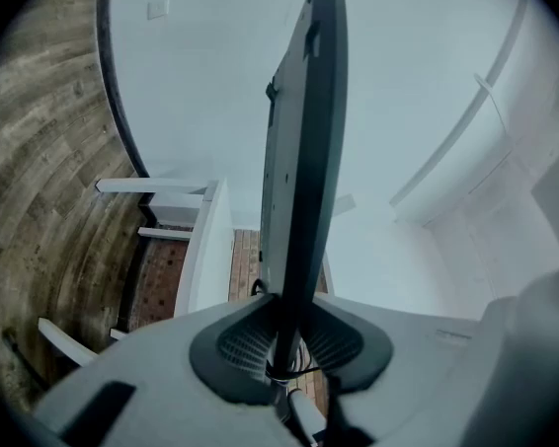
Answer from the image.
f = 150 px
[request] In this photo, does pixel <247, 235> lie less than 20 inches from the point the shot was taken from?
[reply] No.
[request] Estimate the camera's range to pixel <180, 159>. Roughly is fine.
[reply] ~34 inches.
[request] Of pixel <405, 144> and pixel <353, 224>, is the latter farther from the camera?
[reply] Yes.
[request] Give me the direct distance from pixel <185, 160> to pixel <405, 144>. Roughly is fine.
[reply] ~61 inches.
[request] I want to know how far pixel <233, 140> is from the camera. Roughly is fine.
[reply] ~32 inches.
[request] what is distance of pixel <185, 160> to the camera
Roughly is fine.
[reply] ~34 inches.
